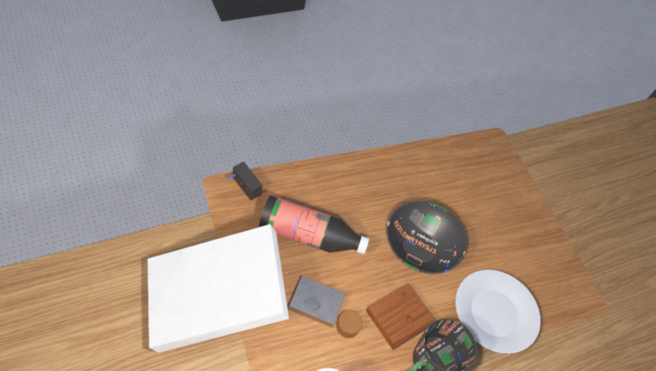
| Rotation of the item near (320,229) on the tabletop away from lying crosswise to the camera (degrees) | 16 |
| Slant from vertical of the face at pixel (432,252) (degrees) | 89 |
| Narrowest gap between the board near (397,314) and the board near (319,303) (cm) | 4.3 |
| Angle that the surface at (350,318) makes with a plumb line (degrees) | 90 |
